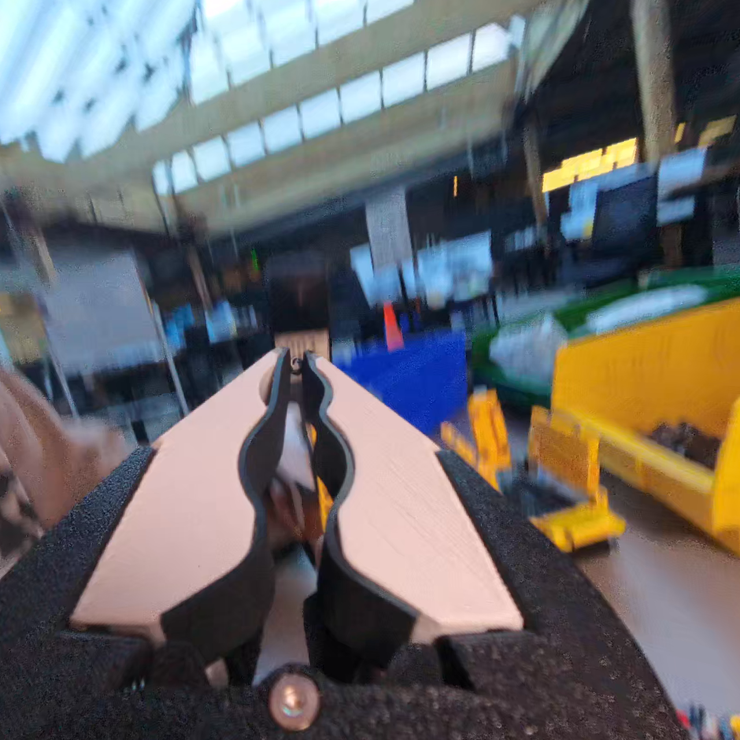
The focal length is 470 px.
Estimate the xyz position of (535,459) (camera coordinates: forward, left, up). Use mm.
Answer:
(387, -124, -74)

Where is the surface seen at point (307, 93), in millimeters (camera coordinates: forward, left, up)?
(5036, 721, 2849)

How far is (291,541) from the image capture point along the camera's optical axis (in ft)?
1.32

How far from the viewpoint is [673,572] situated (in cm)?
30.0

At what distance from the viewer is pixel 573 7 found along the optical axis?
537.1 centimetres

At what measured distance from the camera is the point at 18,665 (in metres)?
0.05

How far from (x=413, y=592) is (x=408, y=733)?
0.067 ft

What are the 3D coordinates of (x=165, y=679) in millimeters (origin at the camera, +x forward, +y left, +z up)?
(51, 25, -38)

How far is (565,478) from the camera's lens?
364 millimetres

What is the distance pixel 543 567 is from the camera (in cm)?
7.4

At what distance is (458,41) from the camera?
496.5cm

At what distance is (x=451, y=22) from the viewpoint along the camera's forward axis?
16.141ft

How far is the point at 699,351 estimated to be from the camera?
0.47 meters
